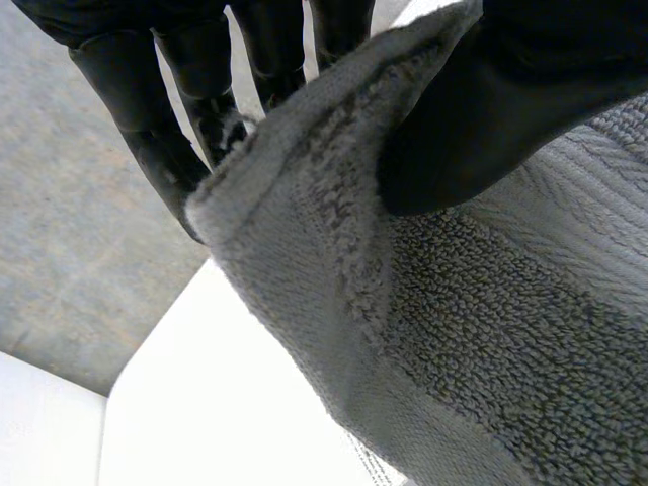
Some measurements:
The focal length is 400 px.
1. What is the direct line distance between pixel (166, 296) and pixel (15, 167)? I need it in inches. Leave out the unit.
10.1
2. Is it the case that pixel (262, 404) is closer to the camera than pixel (166, 296)? Answer yes or no.
yes
3. How far is pixel (123, 260) from where the picture was taken? I need it in inches. Leave out the unit.
22.6
4. Please tell me the depth of pixel (83, 103) as seen from the camera. I need it in inches. Leave out the unit.
20.4
5. Compute the depth of pixel (57, 380) in camera coordinates. I need it in inches. Leave out the unit.
21.3
6. Depth to pixel (15, 167), please. I need it in inches. Leave out the unit.
19.7
